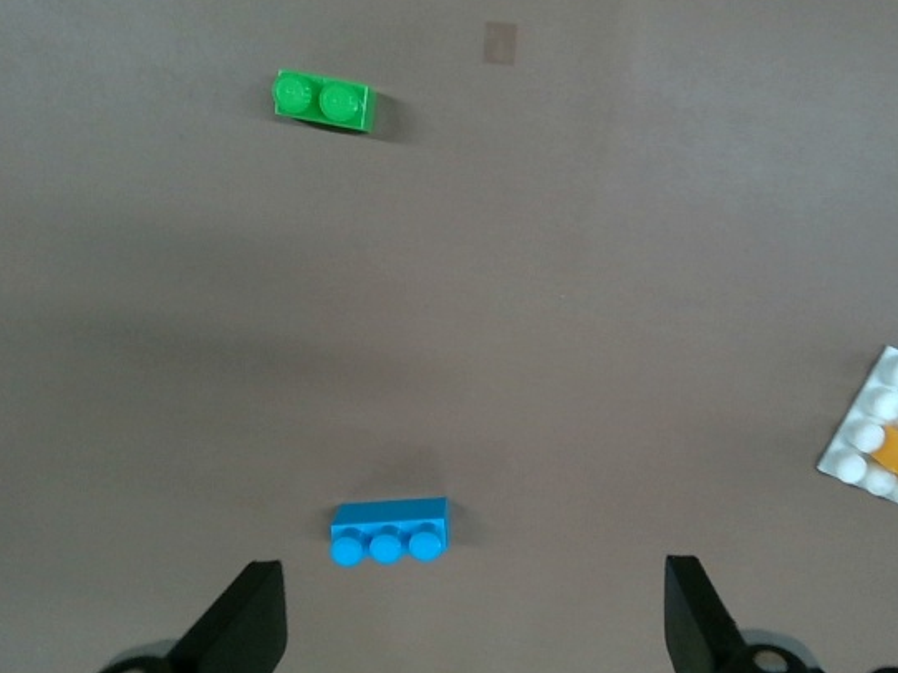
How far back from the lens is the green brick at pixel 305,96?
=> 43.8 cm
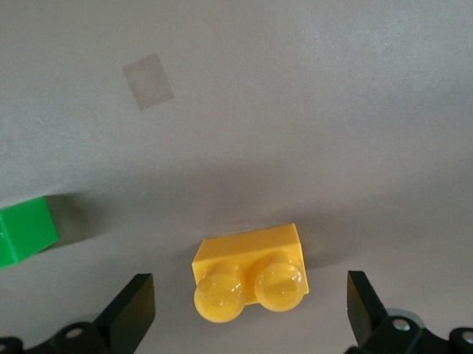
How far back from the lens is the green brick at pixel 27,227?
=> 18.8 cm
